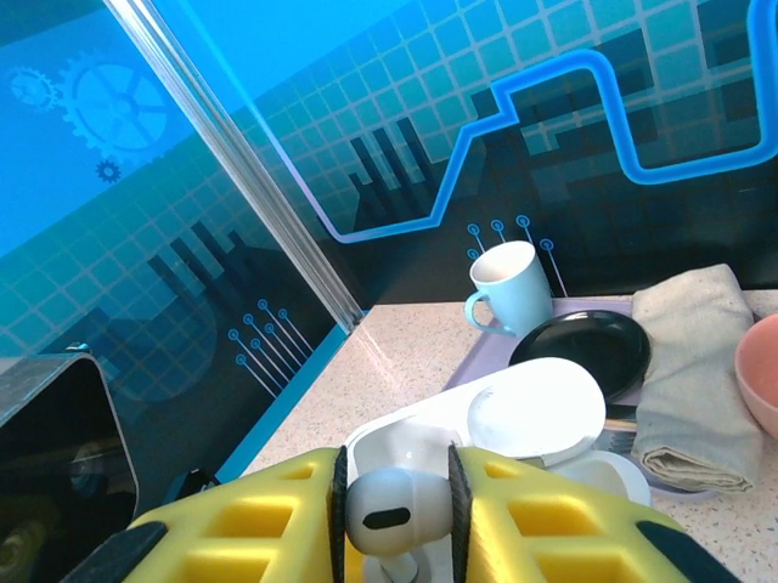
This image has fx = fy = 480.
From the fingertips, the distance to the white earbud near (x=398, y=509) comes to 14 mm.
